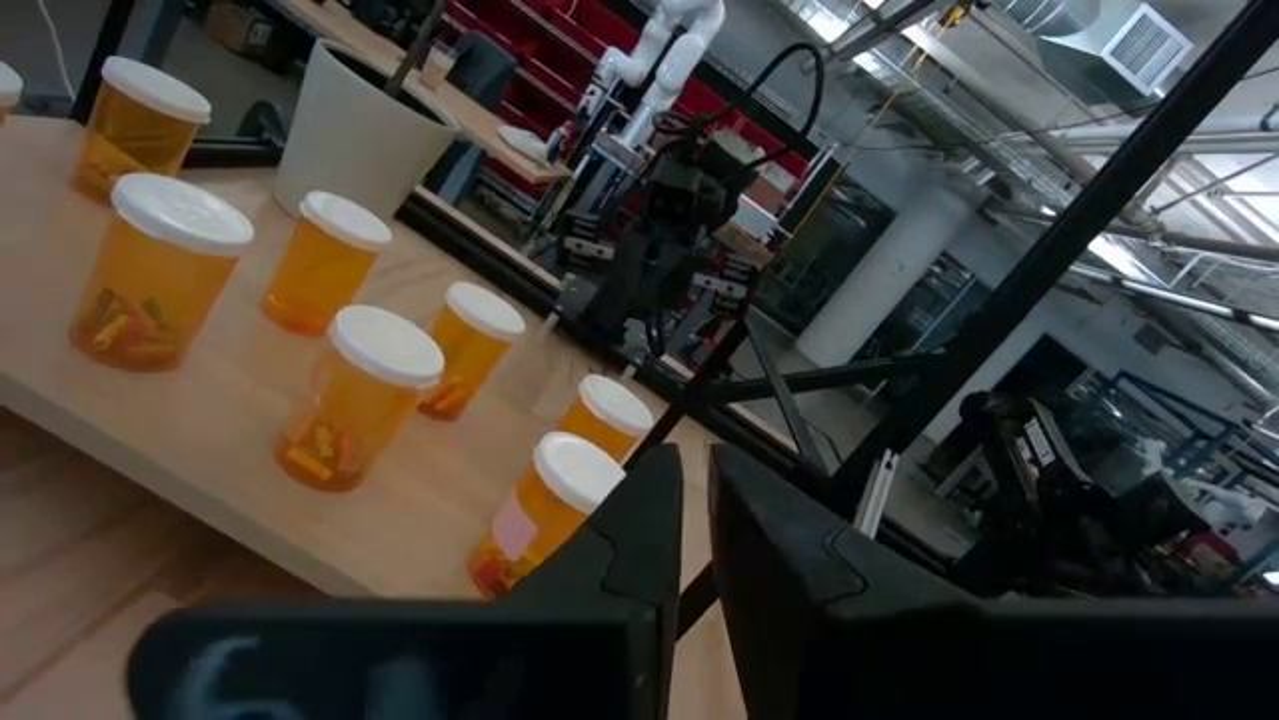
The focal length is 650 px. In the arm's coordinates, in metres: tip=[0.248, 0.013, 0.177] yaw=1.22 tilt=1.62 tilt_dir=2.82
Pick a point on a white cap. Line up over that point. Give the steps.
White cap: at (170, 209)
Going straight down, the gripper lands: below the picture
Offset right in the picture: about -0.171 m
Offset up in the picture: about 0.139 m
Picture right, in the arm's axes = (cos(yaw), sin(yaw)) = (cos(1.22), sin(1.22)) = (0.344, 0.939)
Picture up, in the arm's axes = (-sin(yaw), cos(yaw)) = (-0.939, 0.344)
Move = offset right * picture right + offset up * picture up = -0.171 * (0.344, 0.939) + 0.139 * (-0.939, 0.344) = (-0.189, -0.113) m
Target = tip + move = (0.248, 0.013) + (-0.189, -0.113) = (0.059, -0.100) m
Distance to move = sqrt((-0.189)^2 + (-0.113)^2) = 0.220 m
Lined up before the move (within 0.02 m)? 0.220 >= 0.02, so no
